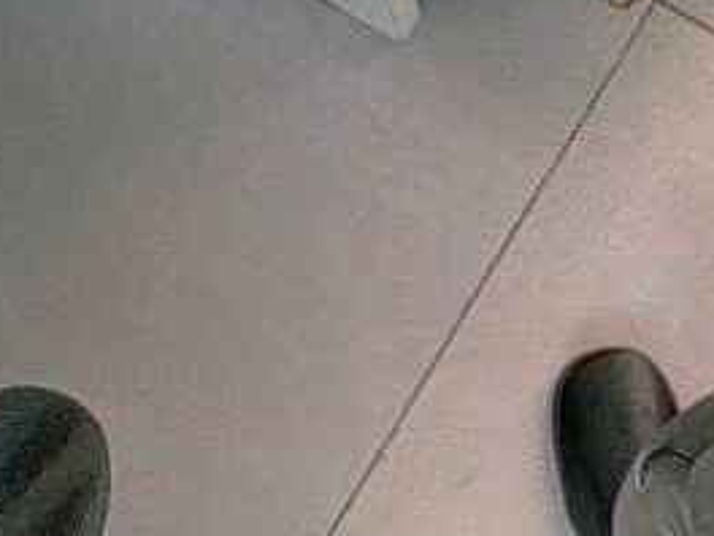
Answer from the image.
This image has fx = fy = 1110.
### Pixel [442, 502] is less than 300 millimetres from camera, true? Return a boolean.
false

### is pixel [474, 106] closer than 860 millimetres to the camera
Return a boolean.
true

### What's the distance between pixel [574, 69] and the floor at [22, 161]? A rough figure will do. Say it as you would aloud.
three hundred fifteen millimetres

